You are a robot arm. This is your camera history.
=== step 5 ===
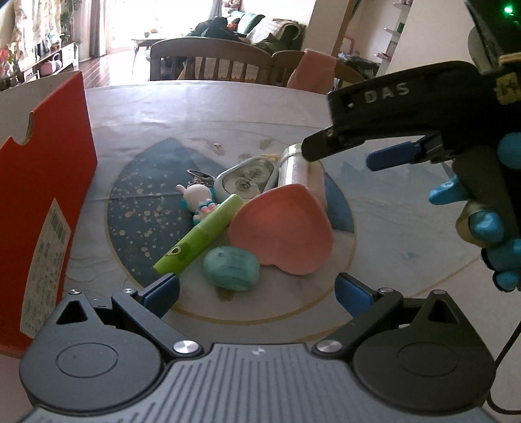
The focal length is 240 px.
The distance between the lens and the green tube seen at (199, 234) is 164 mm.
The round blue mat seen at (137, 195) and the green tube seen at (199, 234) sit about 87 mm from each other.
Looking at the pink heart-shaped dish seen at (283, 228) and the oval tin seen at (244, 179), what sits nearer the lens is the pink heart-shaped dish.
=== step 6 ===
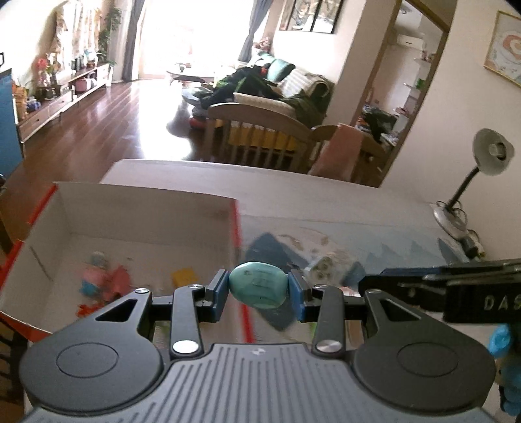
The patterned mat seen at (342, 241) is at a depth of 491 mm.
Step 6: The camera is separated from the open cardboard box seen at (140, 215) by 328 mm.
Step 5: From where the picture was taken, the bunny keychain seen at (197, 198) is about 195 mm away.
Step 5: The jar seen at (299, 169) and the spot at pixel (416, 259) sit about 162 mm from each other.
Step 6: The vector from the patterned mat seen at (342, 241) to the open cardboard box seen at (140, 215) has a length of 388 mm.
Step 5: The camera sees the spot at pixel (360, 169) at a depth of 314 mm.
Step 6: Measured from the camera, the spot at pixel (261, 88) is 2019 mm away.
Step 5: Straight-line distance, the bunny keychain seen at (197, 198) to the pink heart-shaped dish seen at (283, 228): 76 mm.
